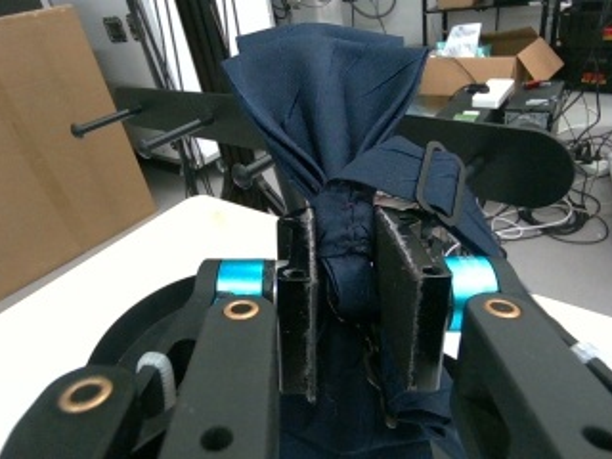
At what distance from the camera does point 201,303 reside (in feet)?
0.26

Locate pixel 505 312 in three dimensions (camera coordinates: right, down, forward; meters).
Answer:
(0.032, 0.014, 0.067)

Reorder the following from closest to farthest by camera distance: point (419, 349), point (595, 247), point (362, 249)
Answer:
point (419, 349) < point (362, 249) < point (595, 247)

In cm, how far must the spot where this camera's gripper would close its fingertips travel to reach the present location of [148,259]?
39.6

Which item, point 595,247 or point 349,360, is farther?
point 595,247

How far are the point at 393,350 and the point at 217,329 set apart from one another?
0.04 m

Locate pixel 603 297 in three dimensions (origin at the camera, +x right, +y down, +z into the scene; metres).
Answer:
(0.786, 0.180, 1.099)

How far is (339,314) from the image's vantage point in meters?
0.10

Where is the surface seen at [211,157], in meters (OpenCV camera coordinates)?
(-0.451, -0.342, 1.970)

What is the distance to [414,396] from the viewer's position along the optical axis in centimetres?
9.0

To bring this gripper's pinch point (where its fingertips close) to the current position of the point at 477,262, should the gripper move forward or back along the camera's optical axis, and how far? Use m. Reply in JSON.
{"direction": "back", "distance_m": 0.029}

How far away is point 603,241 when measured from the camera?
50.27 inches

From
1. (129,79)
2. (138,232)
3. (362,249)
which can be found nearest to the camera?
(362,249)

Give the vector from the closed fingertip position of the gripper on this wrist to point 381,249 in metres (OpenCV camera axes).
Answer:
(0.010, -0.004, -0.016)

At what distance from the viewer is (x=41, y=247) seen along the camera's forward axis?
65.06 inches

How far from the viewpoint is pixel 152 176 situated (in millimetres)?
2278

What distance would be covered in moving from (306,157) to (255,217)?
0.42m

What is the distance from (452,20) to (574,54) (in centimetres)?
88.7

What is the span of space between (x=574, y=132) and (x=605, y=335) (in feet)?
5.83

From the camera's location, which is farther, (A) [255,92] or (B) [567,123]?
(B) [567,123]

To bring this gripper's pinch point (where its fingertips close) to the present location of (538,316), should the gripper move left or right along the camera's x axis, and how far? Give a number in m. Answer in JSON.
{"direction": "right", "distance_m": 0.029}

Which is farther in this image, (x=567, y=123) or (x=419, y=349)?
(x=567, y=123)

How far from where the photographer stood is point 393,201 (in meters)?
0.10

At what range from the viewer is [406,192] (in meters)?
0.10

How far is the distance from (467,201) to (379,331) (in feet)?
0.12

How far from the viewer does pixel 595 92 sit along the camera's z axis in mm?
2072

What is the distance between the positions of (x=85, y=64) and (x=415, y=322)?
6.075 feet
